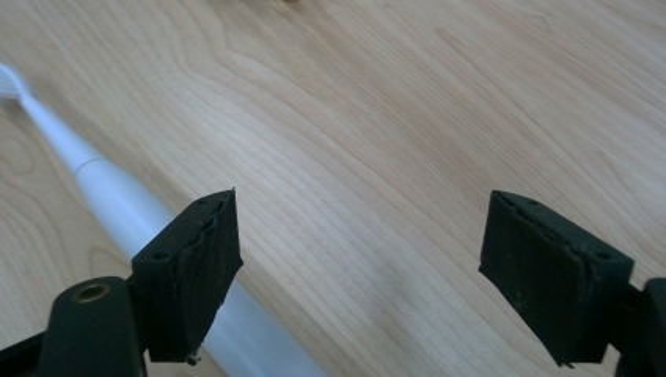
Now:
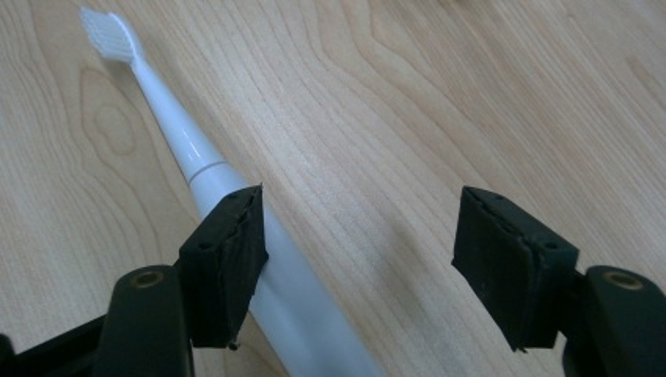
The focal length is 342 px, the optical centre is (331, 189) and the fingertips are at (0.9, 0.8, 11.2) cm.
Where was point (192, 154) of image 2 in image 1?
[73, 156]
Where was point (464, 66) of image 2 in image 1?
[305, 57]
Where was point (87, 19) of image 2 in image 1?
out of view
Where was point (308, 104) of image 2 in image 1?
[180, 108]
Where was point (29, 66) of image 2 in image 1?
out of view
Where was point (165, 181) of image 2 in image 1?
[62, 187]
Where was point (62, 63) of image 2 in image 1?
out of view
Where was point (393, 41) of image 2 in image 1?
[245, 49]
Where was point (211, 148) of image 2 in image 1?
[90, 149]
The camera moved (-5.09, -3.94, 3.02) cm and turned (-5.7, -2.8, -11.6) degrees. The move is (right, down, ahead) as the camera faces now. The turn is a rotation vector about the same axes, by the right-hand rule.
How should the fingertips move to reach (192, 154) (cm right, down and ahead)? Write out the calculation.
In image 1: (73, 156)
Lens distortion: small
With the camera's turn undone = (73, 156) rotated by (5.7, 2.8, 11.6) degrees = (108, 74)
Disparity in x = 108 - 192 = -84 px
Pixels from centre = 108 - 331 = -223 px
Depth = (focal length × move right - pixels from centre × move ahead) / disparity = (342 × (-5.09) - (-223) × 3.02) / (-84) = (-1740.78 - (-673.46)) / (-84) = -1067.32 / (-84) = 12.7 cm
Right of the camera = (x - centre x) × depth / focal length = (192 - 331) × 12.7 / 342 = -5.2 cm
Down from the camera = (y - centre y) × depth / focal length = (154 - 189) × 12.7 / 342 = -1.3 cm
Offset = (right, down, depth) - fingertips = (-5.2, -1.3, 12.7) - (0.9, 0.8, 11.2) = (-6.1, -2.1, 1.5) cm
Is that point where the fingertips would close? no
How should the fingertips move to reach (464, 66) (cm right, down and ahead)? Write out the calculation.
In image 1: (305, 57)
Lens distortion: small
With the camera's turn undone = (305, 57) rotated by (5.7, 2.8, 11.6) degrees = (353, 16)
Disparity in x = 353 - 464 = -111 px
Pixels from centre = 353 - 331 = 22 px
Depth = (focal length × move right - pixels from centre × move ahead) / disparity = (342 × (-5.09) - 22 × 3.02) / (-111) = (-1740.78 - 66.44) / (-111) = -1807.22 / (-111) = 16.3 cm
Right of the camera = (x - centre x) × depth / focal length = (464 - 331) × 16.3 / 342 = 6.3 cm
Down from the camera = (y - centre y) × depth / focal length = (66 - 189) × 16.3 / 342 = -5.9 cm
Offset = (right, down, depth) - fingertips = (6.3, -5.9, 16.3) - (0.9, 0.8, 11.2) = (5.4, -6.7, 5.1) cm
Is that point where the fingertips would close? no
